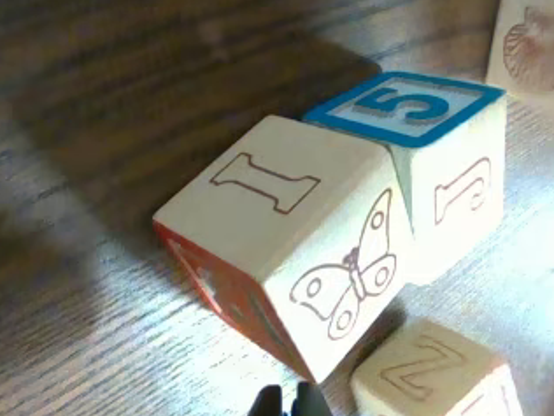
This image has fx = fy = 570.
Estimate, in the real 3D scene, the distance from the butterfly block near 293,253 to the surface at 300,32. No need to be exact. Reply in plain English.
Roughly 5 centimeters in a straight line.

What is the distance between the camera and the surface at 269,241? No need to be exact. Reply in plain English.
Roughly 8 centimeters from the viewpoint.

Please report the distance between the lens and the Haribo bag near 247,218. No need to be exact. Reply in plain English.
I can't tell, because I don't see any Haribo bag.

